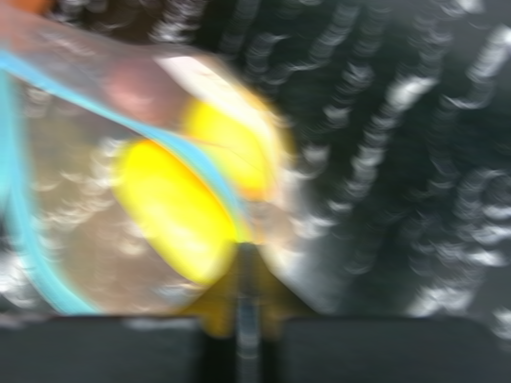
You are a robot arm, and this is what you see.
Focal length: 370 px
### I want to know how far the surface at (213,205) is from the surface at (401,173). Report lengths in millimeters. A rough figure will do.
152 mm.

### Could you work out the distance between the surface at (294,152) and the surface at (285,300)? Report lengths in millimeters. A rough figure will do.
217 mm.

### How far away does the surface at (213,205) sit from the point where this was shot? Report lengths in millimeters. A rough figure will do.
213 mm.

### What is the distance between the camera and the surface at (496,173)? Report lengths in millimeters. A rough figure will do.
267 mm.

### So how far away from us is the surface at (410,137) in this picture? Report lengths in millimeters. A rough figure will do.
277 mm.

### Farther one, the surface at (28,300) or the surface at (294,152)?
The surface at (28,300).

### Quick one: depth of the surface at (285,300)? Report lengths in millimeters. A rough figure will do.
87 mm.

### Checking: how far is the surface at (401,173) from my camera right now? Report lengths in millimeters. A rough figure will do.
280 mm.

